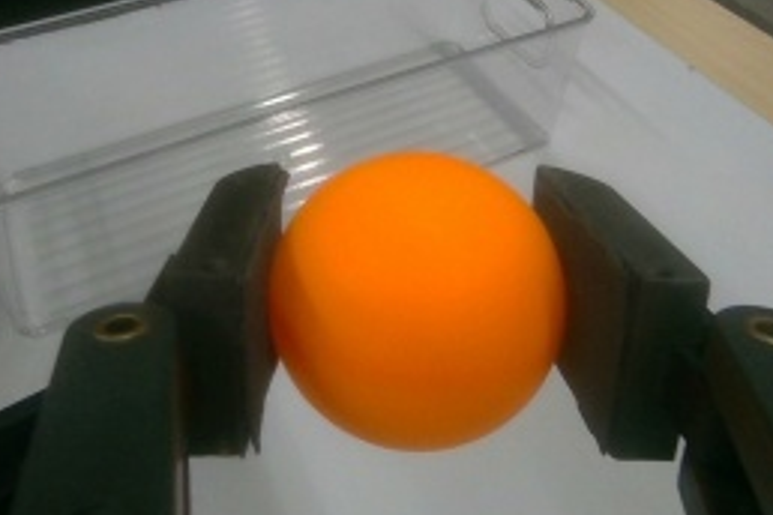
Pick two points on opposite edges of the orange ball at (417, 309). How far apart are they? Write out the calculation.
Real span ≈ 3.5 cm
Edge pixels: (417, 154), (417, 447)
Span in pixels = 447 - 154 = 293 px
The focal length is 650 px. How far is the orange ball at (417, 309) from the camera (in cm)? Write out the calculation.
Distance from the camera = focal length * real span / span in pixels = 650 * 3.5 / 293 = 7.8 cm
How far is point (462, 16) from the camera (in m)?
0.356
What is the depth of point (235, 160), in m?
0.238
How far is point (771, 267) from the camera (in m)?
0.270
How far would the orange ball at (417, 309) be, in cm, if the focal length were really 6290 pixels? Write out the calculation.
Distance from the camera = focal length * real span / span in pixels = 6290 * 3.5 / 293 = 75.1 cm
